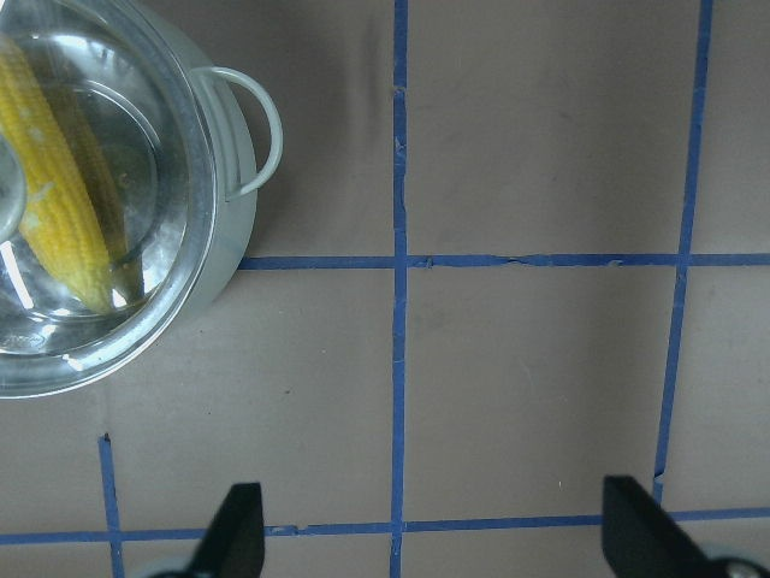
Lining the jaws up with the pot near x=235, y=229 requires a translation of 108 mm to the left and 73 mm up.
